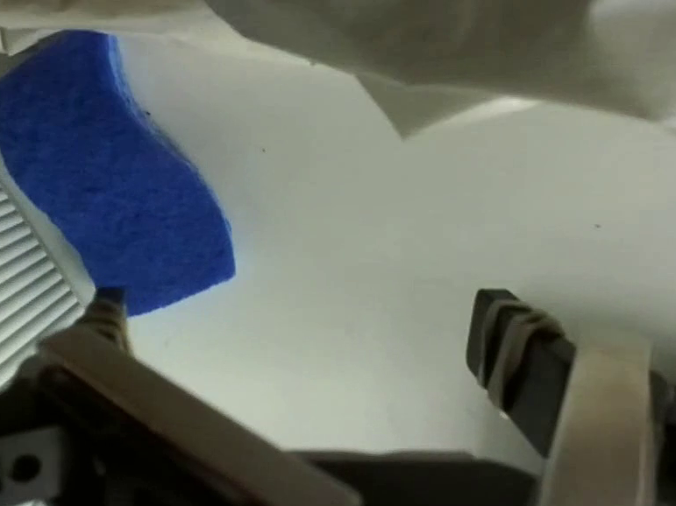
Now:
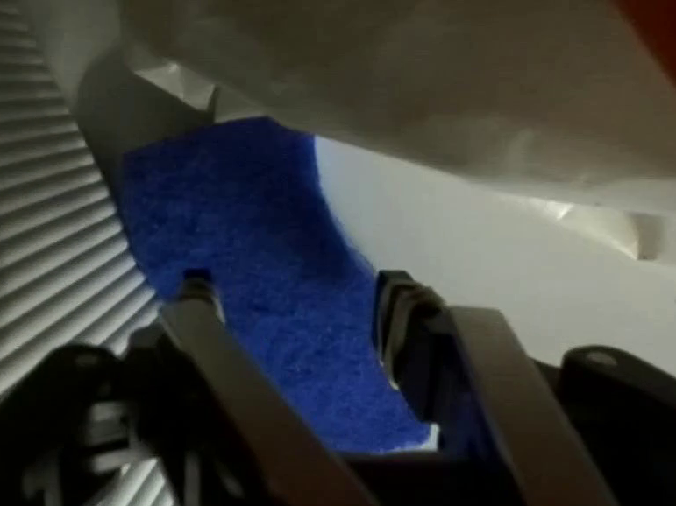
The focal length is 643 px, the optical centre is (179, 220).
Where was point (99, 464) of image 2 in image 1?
on the gripper
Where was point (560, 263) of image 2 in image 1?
[236, 53]
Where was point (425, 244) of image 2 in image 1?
[151, 64]
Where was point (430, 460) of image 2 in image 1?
on the gripper
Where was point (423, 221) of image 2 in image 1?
[146, 46]
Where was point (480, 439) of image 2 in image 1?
on the gripper
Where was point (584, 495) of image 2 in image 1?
on the gripper
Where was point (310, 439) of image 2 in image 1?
on the gripper
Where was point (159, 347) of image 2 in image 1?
on the gripper
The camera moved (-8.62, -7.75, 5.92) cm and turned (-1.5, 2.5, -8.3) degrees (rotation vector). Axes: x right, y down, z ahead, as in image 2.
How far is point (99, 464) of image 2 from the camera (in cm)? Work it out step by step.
Same point in image 1: it moves with the camera, so can't triangulate
Estimated depth ≈ 11.3 cm
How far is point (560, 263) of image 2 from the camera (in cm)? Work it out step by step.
Same point in image 1: (236, 53)
Lens distortion: small
Without the rotation = (236, 53) rotated by (1.5, -2.5, 8.3) degrees = (233, 44)
Parallax in x = 233 - 560 = -327 px
Pixels from centre = 233 - 179 = 54 px
Depth = (focal length * move right - pixels from centre * move ahead) / parallax = (643 * (-8.62) - 54 * 5.92) / (-327) = (-5542.66 - 319.68) / (-327) = -5862.34 / (-327) = 17.9 cm
